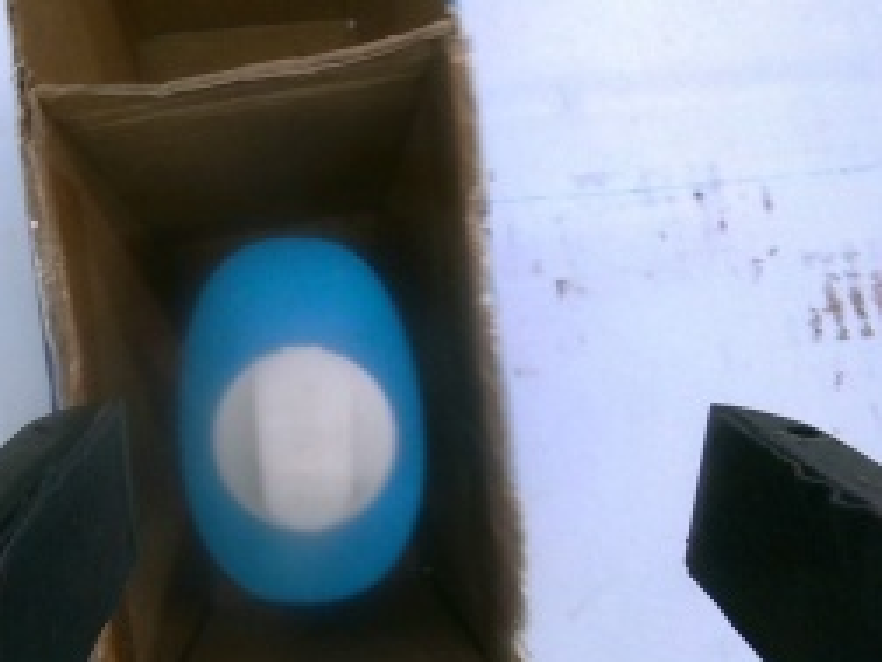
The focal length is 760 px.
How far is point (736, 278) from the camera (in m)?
0.34
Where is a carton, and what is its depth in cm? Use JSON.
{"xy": [246, 99], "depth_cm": 18.4}
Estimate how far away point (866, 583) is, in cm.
7.1
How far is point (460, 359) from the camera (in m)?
0.19
